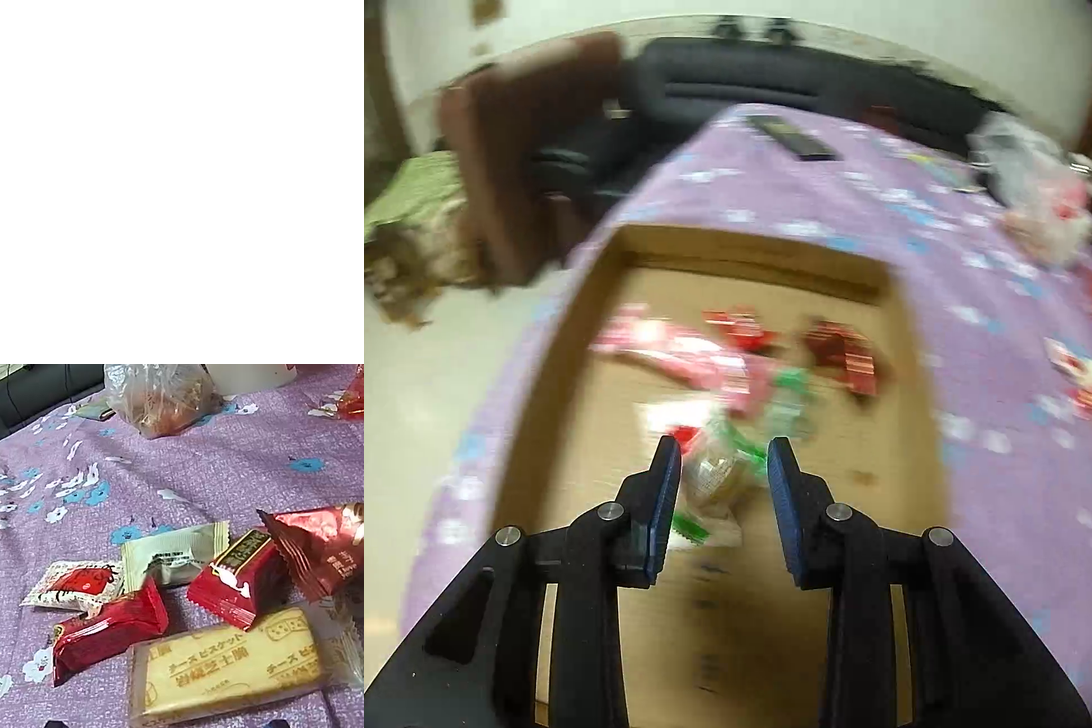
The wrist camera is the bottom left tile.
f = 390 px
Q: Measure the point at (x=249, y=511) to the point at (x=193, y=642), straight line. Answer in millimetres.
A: 89
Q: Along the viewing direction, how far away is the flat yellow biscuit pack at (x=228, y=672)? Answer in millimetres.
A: 130
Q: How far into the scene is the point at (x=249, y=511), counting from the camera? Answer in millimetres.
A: 209
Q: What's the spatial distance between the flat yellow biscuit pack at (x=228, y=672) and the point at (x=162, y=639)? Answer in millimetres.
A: 36
